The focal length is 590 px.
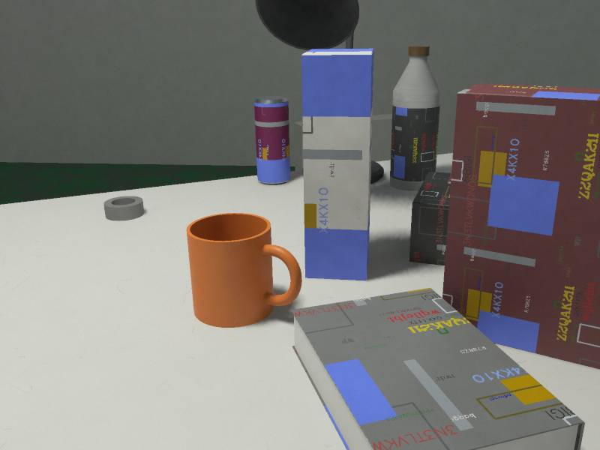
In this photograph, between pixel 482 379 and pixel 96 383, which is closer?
pixel 482 379

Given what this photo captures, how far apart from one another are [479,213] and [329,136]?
0.544ft

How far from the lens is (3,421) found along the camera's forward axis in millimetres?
403

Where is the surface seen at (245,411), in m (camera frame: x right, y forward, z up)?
(-0.038, 0.409, -0.130)

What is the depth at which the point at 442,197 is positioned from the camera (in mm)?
632

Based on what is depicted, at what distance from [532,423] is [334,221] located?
28.8cm

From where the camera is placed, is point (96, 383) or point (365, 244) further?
point (365, 244)

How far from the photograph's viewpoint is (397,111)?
0.864 m

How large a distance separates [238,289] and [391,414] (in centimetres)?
19.7

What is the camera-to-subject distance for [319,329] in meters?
0.443

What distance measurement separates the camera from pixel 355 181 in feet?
1.853

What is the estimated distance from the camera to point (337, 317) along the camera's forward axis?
1.510 feet

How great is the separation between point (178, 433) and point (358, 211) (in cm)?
27.7

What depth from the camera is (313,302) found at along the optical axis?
55.8 centimetres

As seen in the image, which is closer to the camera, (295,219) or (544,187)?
(544,187)

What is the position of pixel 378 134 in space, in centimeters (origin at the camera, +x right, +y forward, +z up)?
(38.6, 288.3, 44.5)

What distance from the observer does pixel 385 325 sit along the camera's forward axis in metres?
0.448
